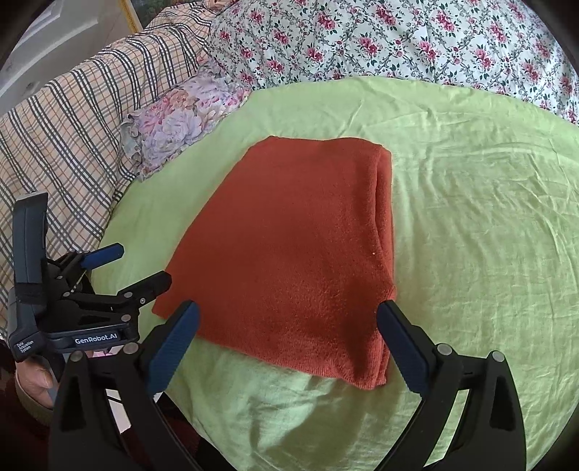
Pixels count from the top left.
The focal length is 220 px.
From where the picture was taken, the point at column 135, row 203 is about 47 cm away.
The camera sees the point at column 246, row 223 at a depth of 23 cm.
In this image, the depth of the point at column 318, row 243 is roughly 19 cm.
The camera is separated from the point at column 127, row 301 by 13 cm.
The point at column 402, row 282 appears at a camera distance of 18 cm.
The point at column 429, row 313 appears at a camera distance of 15 cm.
